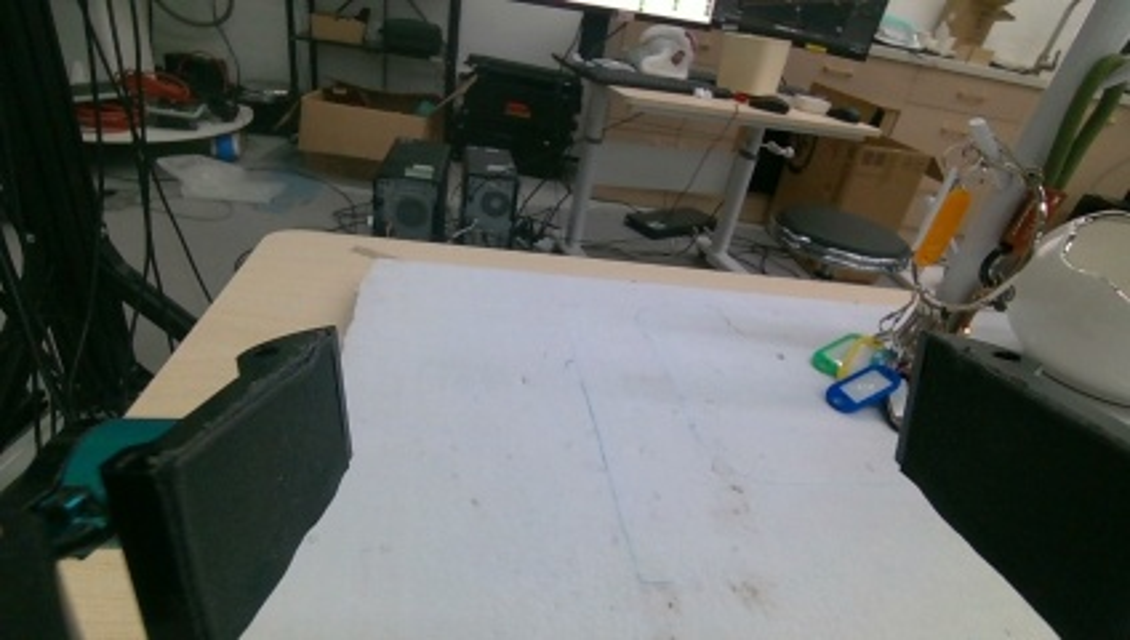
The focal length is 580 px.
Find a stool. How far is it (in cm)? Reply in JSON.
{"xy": [824, 233], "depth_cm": 131.2}
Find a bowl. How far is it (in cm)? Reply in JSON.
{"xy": [1070, 308], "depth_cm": 36.3}
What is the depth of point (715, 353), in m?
0.38
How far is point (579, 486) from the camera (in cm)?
25.8
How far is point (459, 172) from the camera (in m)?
1.88
